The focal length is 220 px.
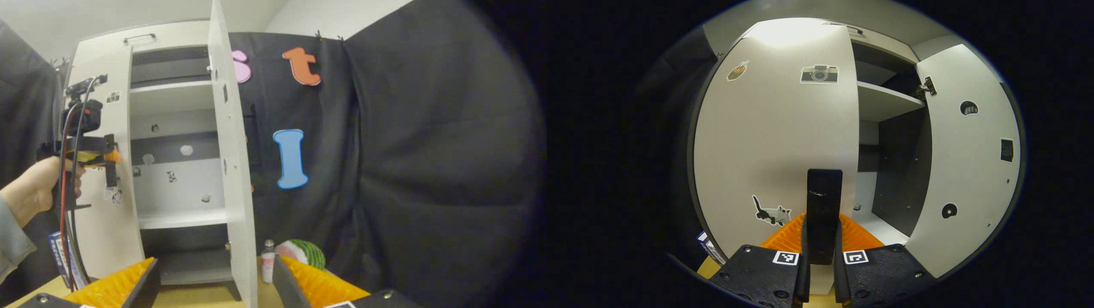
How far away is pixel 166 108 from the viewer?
30.60 inches

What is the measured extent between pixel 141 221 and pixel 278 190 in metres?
0.675

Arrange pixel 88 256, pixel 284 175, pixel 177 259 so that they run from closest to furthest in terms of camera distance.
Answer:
pixel 88 256
pixel 177 259
pixel 284 175

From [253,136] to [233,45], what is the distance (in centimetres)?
62.6

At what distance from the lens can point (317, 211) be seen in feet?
3.623

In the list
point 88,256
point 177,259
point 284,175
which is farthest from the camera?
point 284,175

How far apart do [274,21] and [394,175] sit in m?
2.089

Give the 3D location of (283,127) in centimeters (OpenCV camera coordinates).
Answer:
(5.2, -15.3, 110.2)

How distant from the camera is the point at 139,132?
2.648ft

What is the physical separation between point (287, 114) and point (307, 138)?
0.562ft

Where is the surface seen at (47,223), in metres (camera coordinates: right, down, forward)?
(-1.236, 0.434, 0.645)

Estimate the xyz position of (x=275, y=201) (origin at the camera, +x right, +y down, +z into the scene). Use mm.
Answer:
(16, 263, 1060)

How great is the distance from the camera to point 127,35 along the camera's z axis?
0.548m

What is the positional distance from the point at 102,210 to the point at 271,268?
2.167 ft

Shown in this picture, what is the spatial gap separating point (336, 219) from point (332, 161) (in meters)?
0.360

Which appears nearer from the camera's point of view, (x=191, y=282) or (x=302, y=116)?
(x=191, y=282)

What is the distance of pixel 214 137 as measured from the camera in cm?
89.2

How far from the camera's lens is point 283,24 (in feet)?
6.108

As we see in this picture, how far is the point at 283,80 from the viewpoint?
3.692ft

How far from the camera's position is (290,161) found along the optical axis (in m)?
1.091

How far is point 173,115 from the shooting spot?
85.1 centimetres

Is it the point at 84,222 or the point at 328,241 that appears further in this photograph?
the point at 328,241
